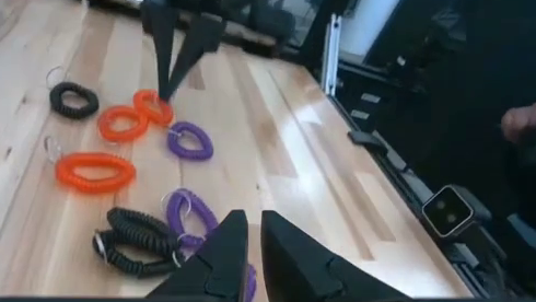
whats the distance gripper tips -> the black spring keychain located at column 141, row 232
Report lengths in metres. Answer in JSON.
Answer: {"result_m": 0.148}
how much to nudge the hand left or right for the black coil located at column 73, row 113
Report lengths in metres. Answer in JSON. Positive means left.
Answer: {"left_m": 0.150}
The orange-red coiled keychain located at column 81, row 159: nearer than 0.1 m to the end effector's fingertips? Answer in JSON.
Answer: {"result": false}
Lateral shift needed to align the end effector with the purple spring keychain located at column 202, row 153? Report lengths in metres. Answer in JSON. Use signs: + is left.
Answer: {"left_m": 0.031}
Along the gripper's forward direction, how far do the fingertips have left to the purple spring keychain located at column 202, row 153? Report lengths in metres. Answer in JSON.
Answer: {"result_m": 0.232}
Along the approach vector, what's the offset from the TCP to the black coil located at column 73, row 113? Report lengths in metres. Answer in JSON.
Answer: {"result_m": 0.229}
